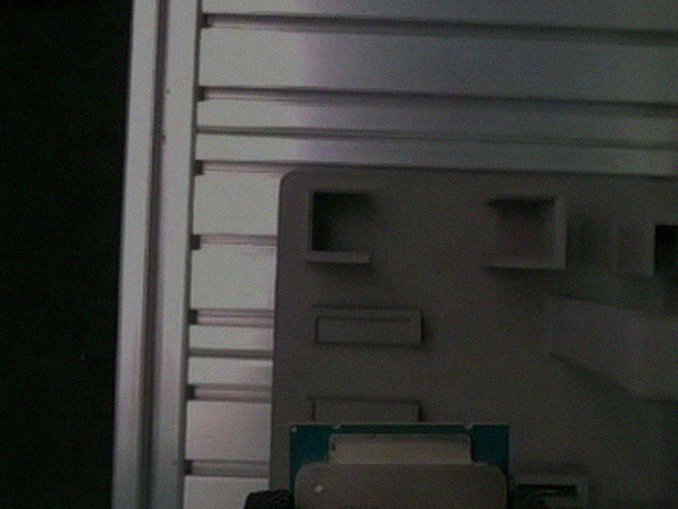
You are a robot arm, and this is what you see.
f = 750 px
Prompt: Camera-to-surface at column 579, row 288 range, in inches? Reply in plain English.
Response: Close to 15.5 in.

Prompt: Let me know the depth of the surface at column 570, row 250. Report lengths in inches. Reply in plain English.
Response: Roughly 15.5 in.

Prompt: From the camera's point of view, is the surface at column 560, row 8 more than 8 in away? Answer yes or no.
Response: yes

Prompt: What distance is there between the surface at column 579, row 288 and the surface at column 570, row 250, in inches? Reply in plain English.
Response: Just about 0.8 in.

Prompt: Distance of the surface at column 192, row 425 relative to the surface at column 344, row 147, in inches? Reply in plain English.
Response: ~6.6 in

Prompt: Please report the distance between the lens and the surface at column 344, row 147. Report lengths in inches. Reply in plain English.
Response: The surface at column 344, row 147 sits about 15.7 in away.

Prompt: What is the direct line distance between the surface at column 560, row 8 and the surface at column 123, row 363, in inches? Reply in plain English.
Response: 11.9 in or so.

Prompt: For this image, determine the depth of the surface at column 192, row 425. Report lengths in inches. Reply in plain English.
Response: The camera is 15.8 in from the surface at column 192, row 425.

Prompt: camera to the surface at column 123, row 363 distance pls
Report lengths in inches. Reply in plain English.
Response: Close to 15.7 in.

